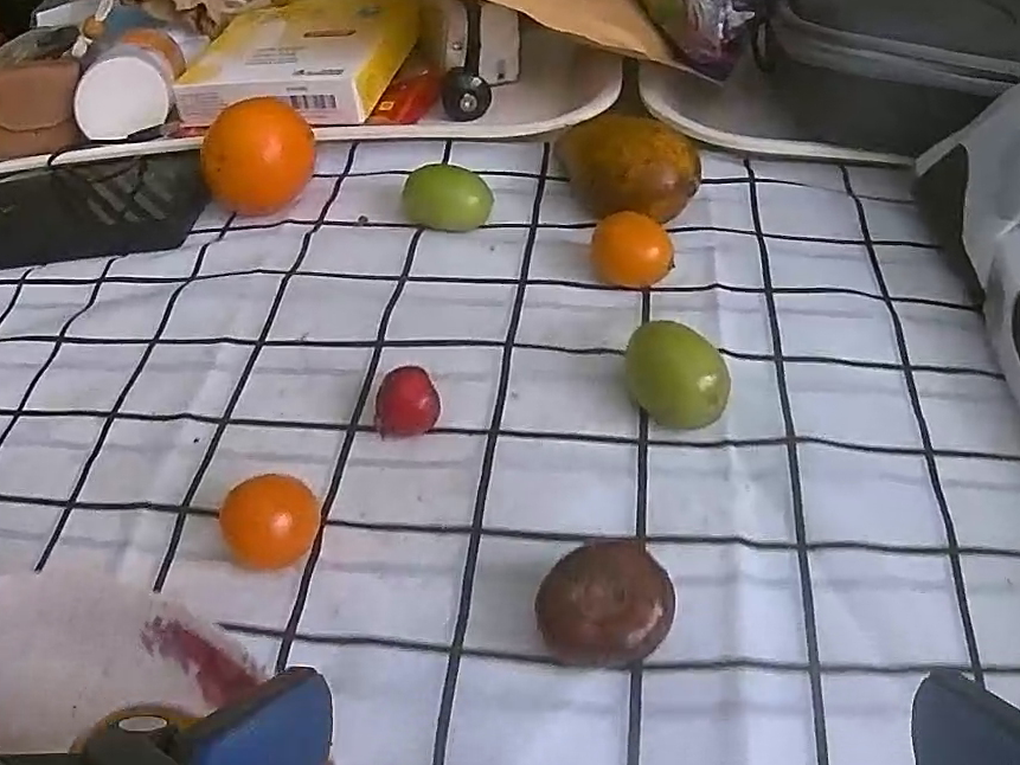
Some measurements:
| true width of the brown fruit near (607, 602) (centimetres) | 3.4 |
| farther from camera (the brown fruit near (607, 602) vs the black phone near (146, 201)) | black phone |
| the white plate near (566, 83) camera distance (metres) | 0.436 |
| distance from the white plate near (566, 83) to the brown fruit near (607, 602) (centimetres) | 32.2 |
